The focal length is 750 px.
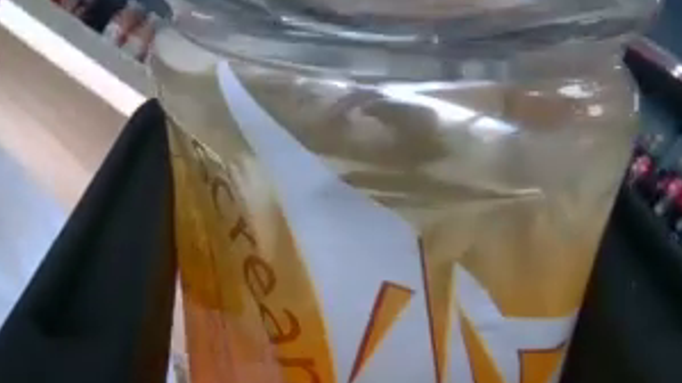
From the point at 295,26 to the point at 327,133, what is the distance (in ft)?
0.041

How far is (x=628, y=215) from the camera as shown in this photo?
10.3 cm

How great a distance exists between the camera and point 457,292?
8.8cm

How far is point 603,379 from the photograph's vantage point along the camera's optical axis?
0.091 meters

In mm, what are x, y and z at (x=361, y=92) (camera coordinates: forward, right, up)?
(80, 2, 11)

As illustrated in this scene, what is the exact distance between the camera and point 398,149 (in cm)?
8.1

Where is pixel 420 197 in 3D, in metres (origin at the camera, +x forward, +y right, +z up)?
(0.083, 0.009, 0.000)

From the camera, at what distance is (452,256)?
86 mm

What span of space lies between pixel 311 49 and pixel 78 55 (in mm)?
476

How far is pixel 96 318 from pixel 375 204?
3.3cm

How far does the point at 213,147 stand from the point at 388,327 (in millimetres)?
29

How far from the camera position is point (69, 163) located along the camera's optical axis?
2.057ft

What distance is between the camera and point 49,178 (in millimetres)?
626

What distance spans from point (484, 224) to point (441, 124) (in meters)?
0.013

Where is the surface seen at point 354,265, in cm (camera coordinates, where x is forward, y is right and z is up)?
(8.6, 0.2, -0.8)

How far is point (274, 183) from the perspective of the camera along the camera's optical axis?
8.4 cm

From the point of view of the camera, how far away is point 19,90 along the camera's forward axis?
2.072 feet
